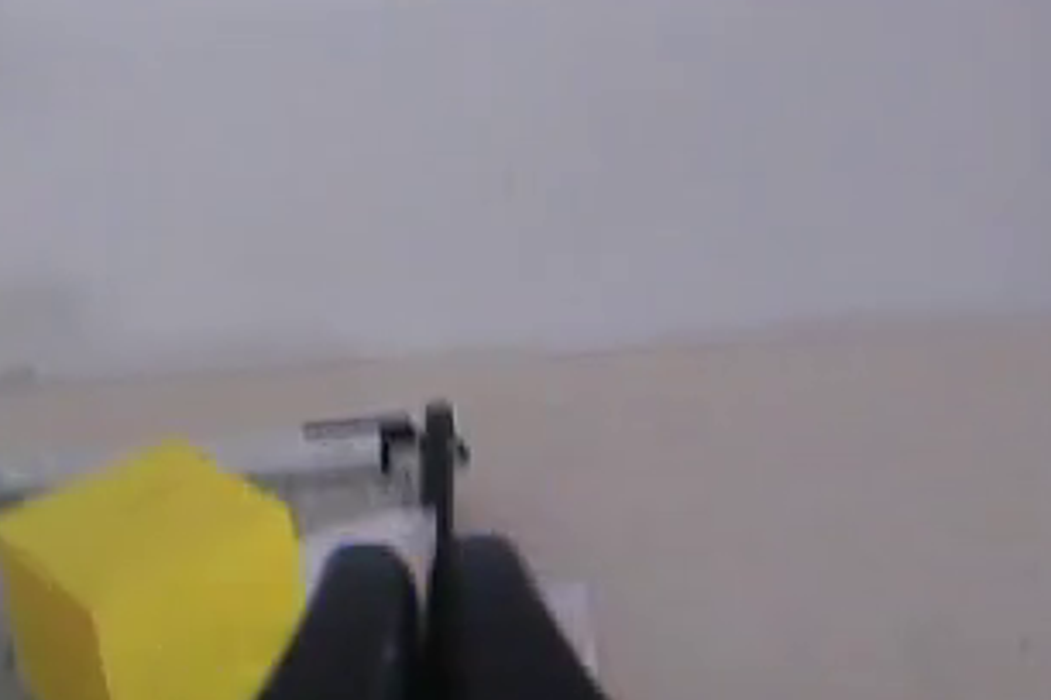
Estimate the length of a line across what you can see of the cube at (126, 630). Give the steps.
True span ≈ 8.5 cm
Edge pixels: (23, 675), (297, 556)
Span in pixels = √((297 - 23)² + (675 - 556)²) = 299 px
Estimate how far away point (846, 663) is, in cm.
52.3
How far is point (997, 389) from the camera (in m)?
0.67
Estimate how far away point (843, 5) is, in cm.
66.6
